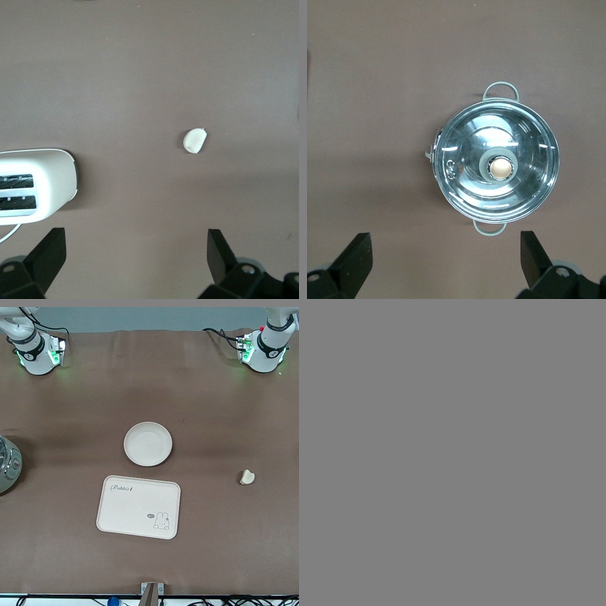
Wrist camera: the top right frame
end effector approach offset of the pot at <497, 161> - 31.0 centimetres
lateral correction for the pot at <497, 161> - Right
